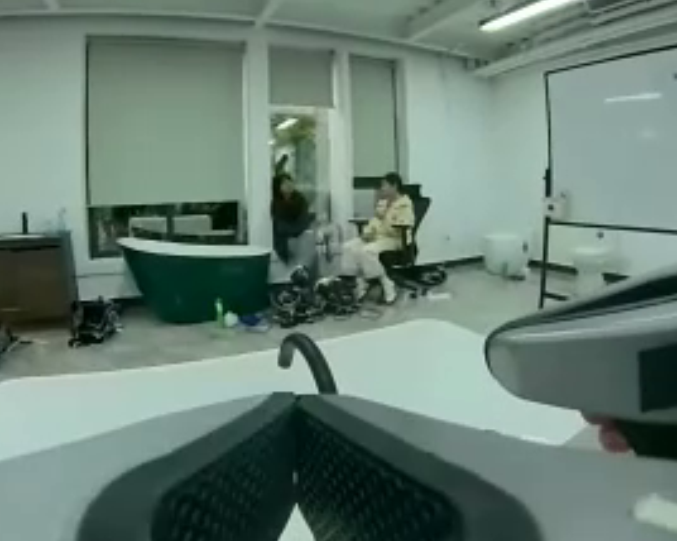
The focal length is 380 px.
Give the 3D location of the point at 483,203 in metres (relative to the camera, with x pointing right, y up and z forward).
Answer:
(1.907, 0.836, 4.831)

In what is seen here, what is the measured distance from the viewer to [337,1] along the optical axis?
3.008 meters

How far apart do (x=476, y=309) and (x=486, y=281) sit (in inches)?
37.95

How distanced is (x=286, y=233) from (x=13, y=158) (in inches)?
99.98

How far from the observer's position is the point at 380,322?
2.926 m

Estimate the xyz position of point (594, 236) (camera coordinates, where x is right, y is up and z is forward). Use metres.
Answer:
(2.707, 0.286, 3.698)

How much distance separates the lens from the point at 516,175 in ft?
14.907

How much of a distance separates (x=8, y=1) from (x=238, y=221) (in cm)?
288.8

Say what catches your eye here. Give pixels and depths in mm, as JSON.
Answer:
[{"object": "spout", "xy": [319, 367], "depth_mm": 464}]

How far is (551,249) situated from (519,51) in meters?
2.323

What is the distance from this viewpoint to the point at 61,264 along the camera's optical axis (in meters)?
2.348

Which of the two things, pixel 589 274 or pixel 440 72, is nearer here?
pixel 589 274

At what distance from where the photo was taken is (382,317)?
3.052 metres

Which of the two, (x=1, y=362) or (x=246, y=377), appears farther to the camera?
(x=1, y=362)

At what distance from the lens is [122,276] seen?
302.7 cm

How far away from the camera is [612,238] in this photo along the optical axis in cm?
346.6

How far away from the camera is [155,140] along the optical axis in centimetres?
303.2

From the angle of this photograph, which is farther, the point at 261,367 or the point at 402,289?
the point at 402,289
